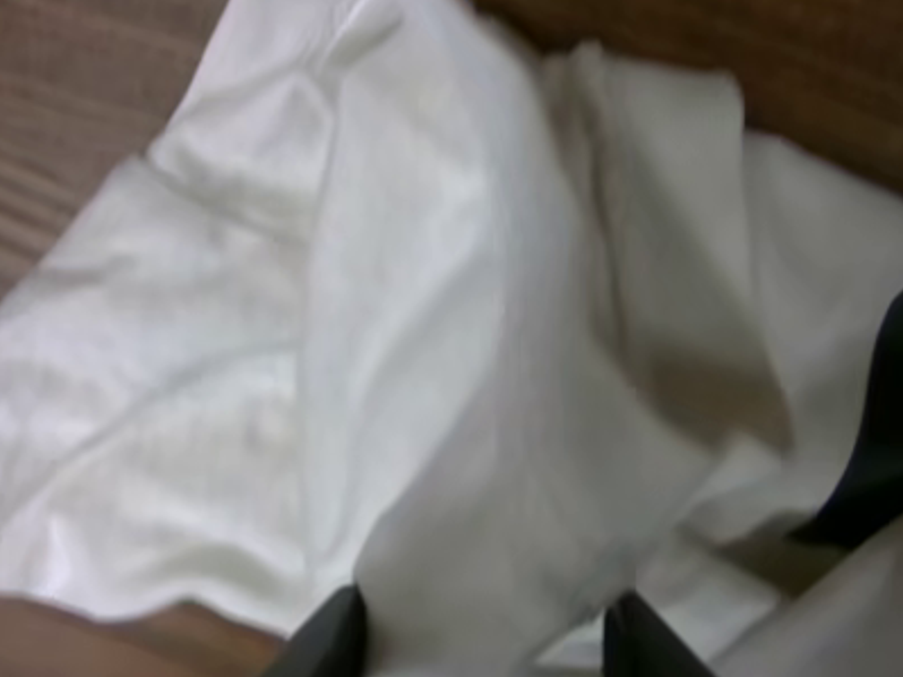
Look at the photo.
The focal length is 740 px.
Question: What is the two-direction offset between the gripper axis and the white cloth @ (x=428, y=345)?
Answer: 0.9 centimetres left / 2.5 centimetres up

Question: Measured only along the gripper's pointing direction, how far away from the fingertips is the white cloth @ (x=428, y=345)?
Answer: 3.2 centimetres

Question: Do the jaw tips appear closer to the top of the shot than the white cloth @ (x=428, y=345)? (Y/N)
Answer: N

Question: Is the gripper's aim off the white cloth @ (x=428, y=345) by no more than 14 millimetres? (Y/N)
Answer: N

